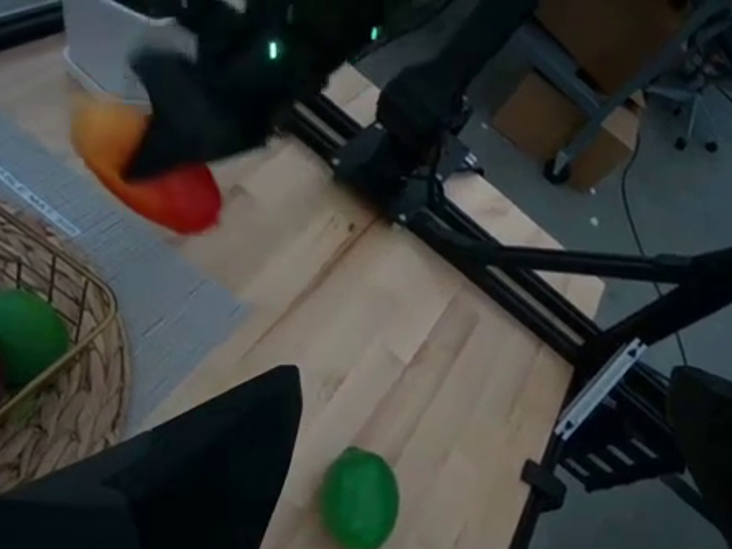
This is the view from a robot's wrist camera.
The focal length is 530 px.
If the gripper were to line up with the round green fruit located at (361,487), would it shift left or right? I'm going with left.
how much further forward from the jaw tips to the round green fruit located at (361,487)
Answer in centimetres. Estimated 27.7 cm.
